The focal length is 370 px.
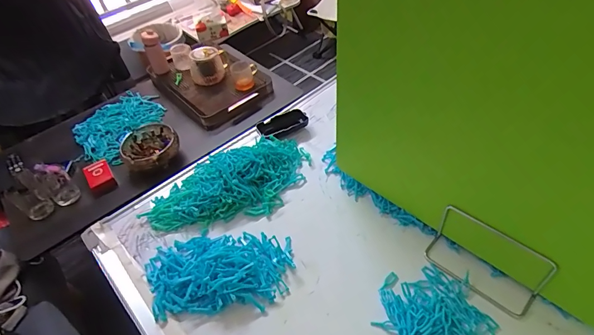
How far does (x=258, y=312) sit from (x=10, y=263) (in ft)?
2.162

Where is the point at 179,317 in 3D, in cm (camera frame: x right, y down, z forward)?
(-16.7, 21.4, 52.8)

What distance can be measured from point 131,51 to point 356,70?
1.533m

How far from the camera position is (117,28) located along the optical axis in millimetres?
2089

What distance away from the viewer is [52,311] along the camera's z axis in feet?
2.683

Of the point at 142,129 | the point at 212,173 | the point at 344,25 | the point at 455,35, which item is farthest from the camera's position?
the point at 142,129

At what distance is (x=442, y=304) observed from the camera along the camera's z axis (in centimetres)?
50.7

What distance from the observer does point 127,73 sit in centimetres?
187.4

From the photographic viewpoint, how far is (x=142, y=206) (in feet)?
2.252

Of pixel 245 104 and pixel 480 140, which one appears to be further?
pixel 245 104

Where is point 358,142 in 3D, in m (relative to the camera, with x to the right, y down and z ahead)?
(0.107, -0.043, 0.643)

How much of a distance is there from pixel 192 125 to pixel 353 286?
2.388 feet

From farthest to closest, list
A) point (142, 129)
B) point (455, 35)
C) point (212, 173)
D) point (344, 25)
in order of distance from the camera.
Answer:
point (142, 129) → point (212, 173) → point (455, 35) → point (344, 25)

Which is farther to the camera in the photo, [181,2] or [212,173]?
[181,2]

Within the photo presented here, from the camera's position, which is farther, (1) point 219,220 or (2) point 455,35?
(1) point 219,220

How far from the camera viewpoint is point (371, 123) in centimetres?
62.3

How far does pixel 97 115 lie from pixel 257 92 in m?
0.512

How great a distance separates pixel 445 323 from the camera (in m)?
0.487

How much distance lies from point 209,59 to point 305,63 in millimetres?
949

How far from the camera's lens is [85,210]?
0.889 meters

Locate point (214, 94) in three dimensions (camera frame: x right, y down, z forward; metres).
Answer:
(-0.240, -0.213, 1.075)

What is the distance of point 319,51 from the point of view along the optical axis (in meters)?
1.967

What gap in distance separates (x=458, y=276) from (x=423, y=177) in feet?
0.687
